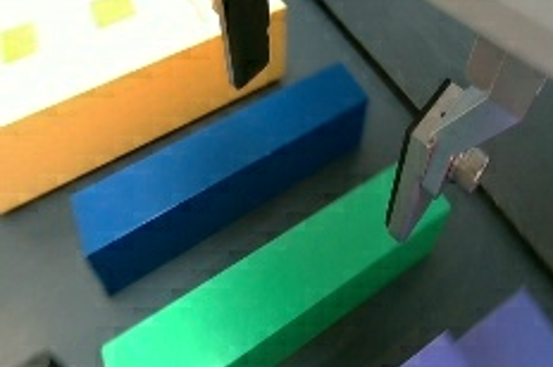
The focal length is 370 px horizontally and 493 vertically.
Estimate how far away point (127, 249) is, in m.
0.218
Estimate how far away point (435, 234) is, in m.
0.239
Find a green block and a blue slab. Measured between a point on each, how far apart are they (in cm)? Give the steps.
Green block: at (184, 361), depth ≈ 17.9 cm
Blue slab: at (144, 215), depth ≈ 21.6 cm
Gap across the image ≈ 6.3 cm
Depth gap = 21.6 − 17.9 = 3.7 cm
Distance = √(gap across the image² + depth gap²) = √(6.3² + 3.7²) = 7.3 cm
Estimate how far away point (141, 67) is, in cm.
25.2
